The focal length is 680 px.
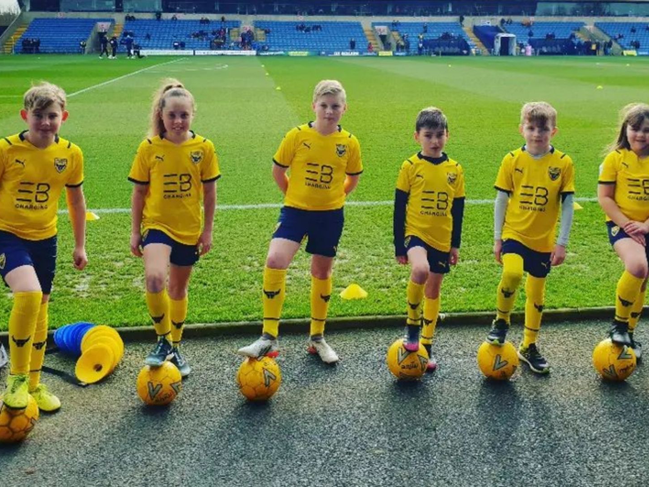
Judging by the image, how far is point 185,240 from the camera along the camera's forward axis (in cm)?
487

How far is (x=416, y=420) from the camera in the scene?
4376mm

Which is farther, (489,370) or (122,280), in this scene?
(122,280)

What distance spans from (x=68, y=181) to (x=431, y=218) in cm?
255

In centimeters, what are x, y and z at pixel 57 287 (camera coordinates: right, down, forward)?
(-259, 43, 657)

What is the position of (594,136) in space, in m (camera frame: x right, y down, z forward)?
(6.17, -2.43, 15.66)

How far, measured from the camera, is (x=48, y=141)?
4.41 m

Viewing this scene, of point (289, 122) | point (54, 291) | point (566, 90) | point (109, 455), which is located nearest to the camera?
point (109, 455)

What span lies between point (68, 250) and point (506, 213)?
16.2ft

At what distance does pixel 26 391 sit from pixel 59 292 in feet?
7.94

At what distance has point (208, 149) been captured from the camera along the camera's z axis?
490cm

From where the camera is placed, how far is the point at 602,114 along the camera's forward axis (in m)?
19.5

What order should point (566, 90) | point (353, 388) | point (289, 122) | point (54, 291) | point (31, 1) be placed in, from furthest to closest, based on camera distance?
point (31, 1) > point (566, 90) > point (289, 122) > point (54, 291) > point (353, 388)

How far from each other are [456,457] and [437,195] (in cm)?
188

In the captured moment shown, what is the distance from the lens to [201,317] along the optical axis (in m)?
5.83

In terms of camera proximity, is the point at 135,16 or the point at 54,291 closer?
the point at 54,291

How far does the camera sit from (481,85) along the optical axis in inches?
1136

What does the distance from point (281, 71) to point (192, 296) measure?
3321 cm

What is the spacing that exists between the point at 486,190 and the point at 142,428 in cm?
748

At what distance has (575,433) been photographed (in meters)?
4.23

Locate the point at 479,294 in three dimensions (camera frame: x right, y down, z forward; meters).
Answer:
(1.45, 0.48, 6.40)

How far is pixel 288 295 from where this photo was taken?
6.42 m

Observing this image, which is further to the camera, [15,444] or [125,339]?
[125,339]
